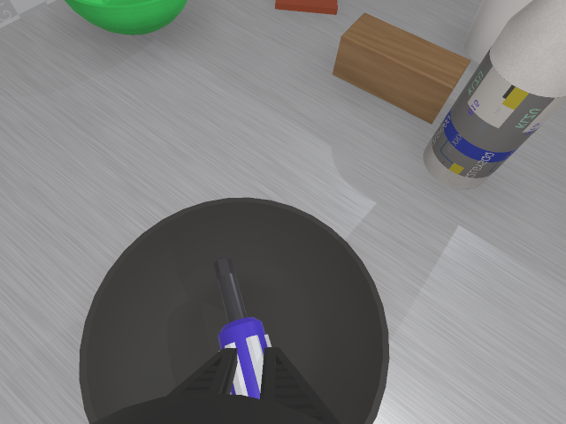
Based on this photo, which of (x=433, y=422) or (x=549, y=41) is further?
(x=433, y=422)

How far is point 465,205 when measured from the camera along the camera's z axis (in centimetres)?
25.0

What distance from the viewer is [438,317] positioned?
21.1 centimetres

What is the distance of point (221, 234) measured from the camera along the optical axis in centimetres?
20.7

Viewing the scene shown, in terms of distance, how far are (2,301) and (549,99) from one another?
1.007 ft

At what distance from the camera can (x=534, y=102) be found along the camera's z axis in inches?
7.26

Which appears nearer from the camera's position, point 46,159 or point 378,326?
point 378,326

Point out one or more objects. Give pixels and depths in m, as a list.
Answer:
- screwdriver [240,333]: 0.169 m
- bottle [503,98]: 0.190 m
- block [398,66]: 0.264 m
- bowl [279,285]: 0.209 m

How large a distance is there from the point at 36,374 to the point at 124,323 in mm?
53

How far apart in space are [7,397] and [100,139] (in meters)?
0.163

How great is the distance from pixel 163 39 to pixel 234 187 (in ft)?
0.539

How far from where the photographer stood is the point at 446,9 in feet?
1.191

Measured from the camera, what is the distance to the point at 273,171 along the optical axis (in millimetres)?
252

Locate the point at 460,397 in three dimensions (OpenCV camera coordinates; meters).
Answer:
(0.094, 0.098, 0.191)

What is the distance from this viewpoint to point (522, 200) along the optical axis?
0.838 ft

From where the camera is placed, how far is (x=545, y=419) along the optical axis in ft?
0.619

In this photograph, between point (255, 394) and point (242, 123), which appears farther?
point (242, 123)

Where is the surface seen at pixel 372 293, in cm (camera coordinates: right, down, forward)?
(4.5, 4.1, 18.0)
